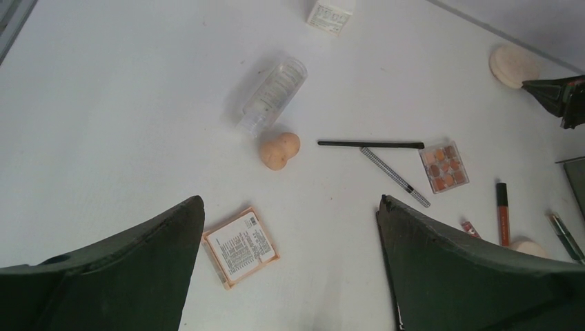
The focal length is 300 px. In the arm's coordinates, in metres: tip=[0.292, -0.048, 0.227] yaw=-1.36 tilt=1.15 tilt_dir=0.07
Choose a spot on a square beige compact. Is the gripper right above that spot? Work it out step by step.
Square beige compact: at (238, 245)
Where the gripper would land: (239, 225)
Gap right in the picture ≈ -0.001 m
Gap up in the picture ≈ -0.022 m
Picture right, in the arm's axes = (cos(yaw), sin(yaw)) = (cos(-1.36), sin(-1.36)) = (0.209, -0.978)
Picture up, in the arm's axes = (-sin(yaw), cos(yaw)) = (0.978, 0.209)
Move = gap right × picture right + gap up × picture up = -0.001 × (0.209, -0.978) + (-0.022) × (0.978, 0.209) = (-0.022, -0.004) m
Target = tip + move = (0.292, -0.048) + (-0.022, -0.004) = (0.270, -0.052) m
Length of the move = √((-0.022)² + (-0.004)²) = 0.022 m
Lined up (within 0.02 m)? 0.022 ≥ 0.02, so no
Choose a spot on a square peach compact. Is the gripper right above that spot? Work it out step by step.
Square peach compact: at (439, 156)
Where the gripper would land: (239, 225)
Gap right in the picture ≈ 0.302 m
Gap up in the picture ≈ 0.107 m
Picture right, in the arm's axes = (cos(yaw), sin(yaw)) = (cos(-1.36), sin(-1.36)) = (0.209, -0.978)
Picture up, in the arm's axes = (-sin(yaw), cos(yaw)) = (0.978, 0.209)
Move = gap right × picture right + gap up × picture up = 0.302 × (0.209, -0.978) + 0.107 × (0.978, 0.209) = (0.168, -0.273) m
Target = tip + move = (0.292, -0.048) + (0.168, -0.273) = (0.460, -0.321) m
Length of the move = √(0.168² + (-0.273)²) = 0.321 m
Lined up (within 0.02 m)? 0.321 ≥ 0.02, so no
